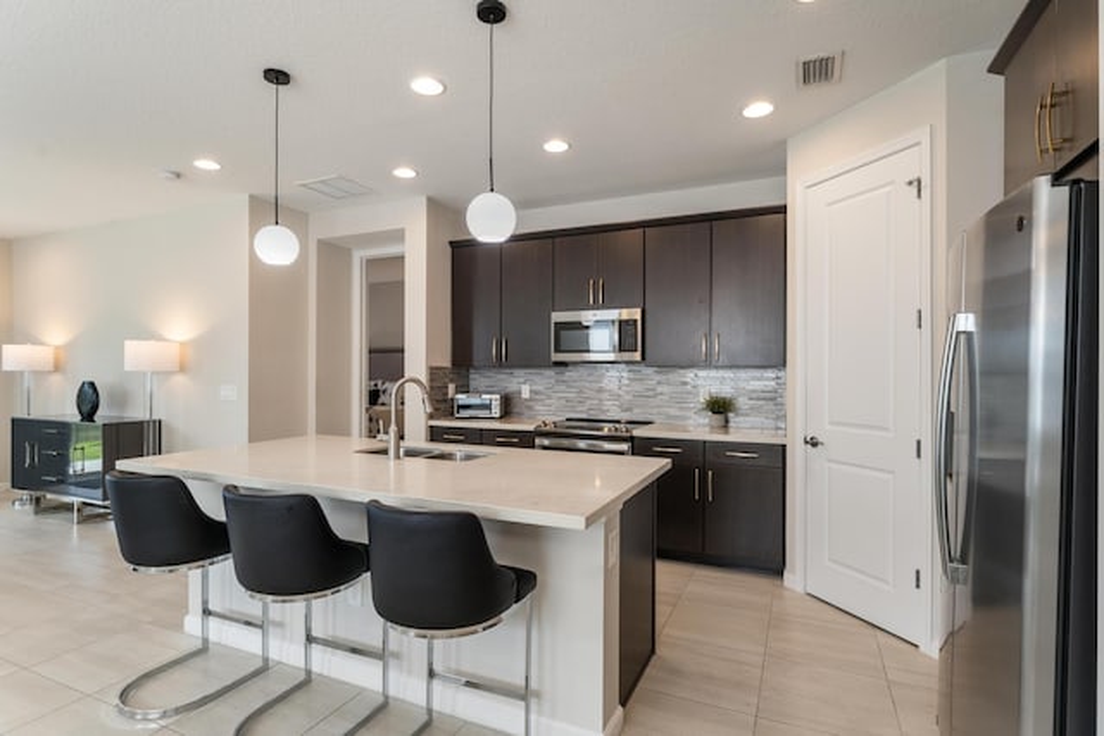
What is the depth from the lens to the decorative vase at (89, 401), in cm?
505.9
